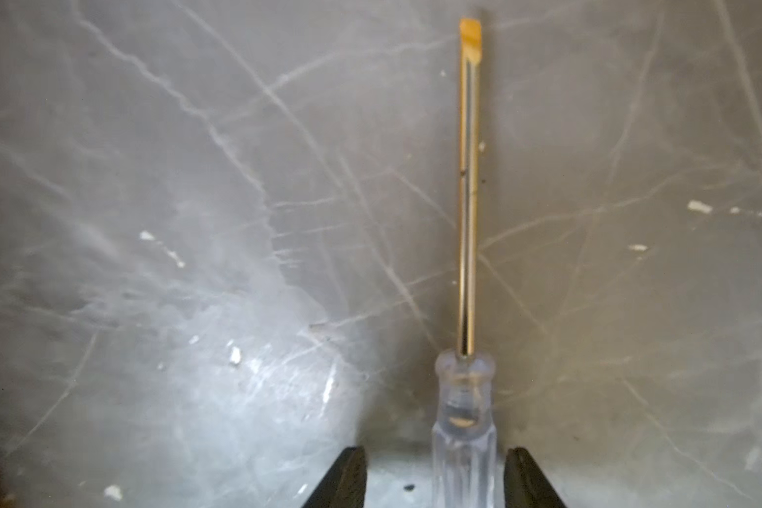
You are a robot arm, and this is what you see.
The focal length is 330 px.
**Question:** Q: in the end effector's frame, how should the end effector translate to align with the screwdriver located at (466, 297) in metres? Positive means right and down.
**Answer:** (0.011, -0.044)

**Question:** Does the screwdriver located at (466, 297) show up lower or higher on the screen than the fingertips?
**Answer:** higher

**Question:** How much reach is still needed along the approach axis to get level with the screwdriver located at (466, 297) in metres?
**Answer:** 0.014

